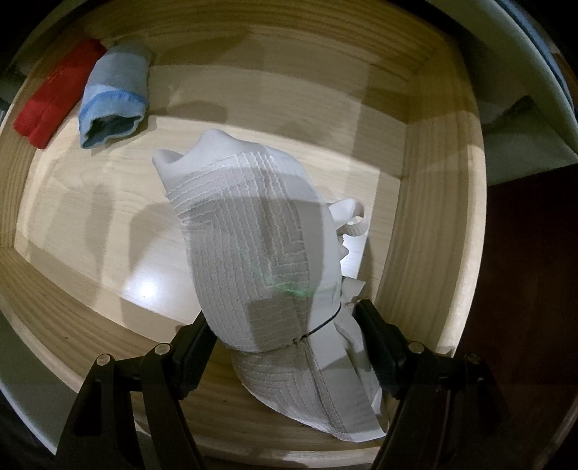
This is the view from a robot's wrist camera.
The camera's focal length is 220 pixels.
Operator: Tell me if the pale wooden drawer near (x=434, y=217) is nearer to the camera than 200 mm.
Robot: Yep
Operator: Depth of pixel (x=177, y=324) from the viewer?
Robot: 128 mm
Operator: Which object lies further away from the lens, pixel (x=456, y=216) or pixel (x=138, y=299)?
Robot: Pixel (x=138, y=299)
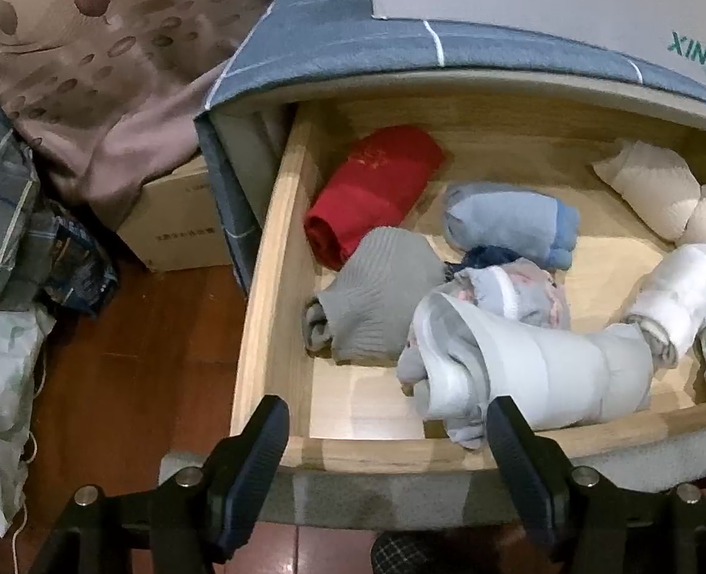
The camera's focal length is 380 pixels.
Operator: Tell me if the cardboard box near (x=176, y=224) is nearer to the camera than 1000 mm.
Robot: Yep
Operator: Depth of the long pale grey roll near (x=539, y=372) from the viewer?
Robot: 122 mm
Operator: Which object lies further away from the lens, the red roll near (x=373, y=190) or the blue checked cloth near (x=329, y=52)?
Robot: The red roll
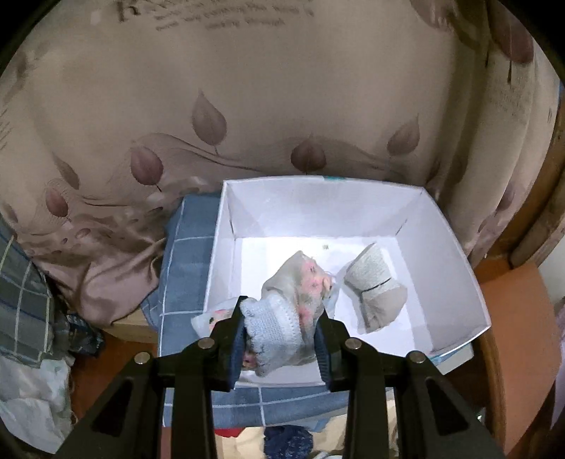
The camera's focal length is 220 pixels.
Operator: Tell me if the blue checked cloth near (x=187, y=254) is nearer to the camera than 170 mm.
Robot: Nope
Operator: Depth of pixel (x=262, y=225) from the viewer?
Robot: 325 mm
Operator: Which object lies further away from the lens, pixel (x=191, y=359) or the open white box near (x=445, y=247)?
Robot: The open white box near (x=445, y=247)
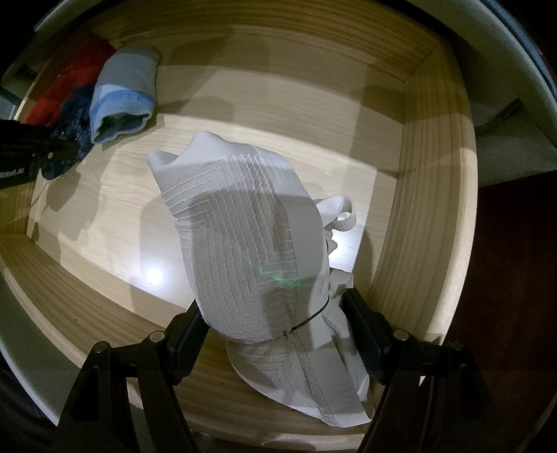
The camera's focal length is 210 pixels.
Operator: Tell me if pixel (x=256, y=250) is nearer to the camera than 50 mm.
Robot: Nope
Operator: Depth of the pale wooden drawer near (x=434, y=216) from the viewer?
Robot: 92 mm
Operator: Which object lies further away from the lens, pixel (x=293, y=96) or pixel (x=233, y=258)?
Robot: Pixel (x=293, y=96)
